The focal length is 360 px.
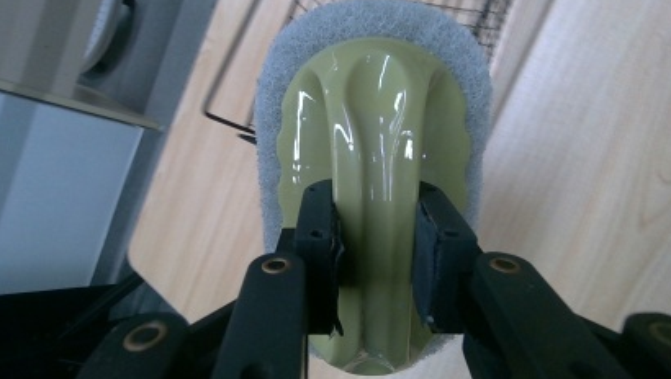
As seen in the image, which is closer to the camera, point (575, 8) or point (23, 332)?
point (575, 8)

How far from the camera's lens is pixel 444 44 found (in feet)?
0.341

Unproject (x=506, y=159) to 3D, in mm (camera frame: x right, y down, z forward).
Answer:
(127, -23, 264)

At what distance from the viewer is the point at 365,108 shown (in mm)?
90

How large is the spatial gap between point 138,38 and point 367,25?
5.870 feet

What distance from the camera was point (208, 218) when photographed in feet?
1.359

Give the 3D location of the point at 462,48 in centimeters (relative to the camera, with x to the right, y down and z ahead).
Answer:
(3.8, -4.2, 10.6)

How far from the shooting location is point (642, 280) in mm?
221

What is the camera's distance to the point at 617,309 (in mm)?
226

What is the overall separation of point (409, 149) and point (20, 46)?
53.37 inches

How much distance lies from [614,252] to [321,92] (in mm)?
236

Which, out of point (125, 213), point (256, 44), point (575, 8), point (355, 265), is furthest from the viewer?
point (125, 213)

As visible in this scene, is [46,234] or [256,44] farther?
[46,234]

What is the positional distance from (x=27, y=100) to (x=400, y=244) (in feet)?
4.446

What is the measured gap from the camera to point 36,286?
1.250 metres

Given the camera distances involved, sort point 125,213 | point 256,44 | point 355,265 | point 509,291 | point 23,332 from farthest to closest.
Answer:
point 125,213 > point 23,332 > point 256,44 > point 355,265 > point 509,291

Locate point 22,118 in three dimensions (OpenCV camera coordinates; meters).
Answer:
(-0.932, -0.212, 1.045)

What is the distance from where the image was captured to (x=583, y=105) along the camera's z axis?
244 mm

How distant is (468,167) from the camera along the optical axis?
11.3 centimetres

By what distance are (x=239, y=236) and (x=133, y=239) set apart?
0.646 ft

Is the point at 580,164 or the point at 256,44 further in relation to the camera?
the point at 256,44

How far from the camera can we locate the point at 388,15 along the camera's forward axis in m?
0.099

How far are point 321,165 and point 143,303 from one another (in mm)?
1474
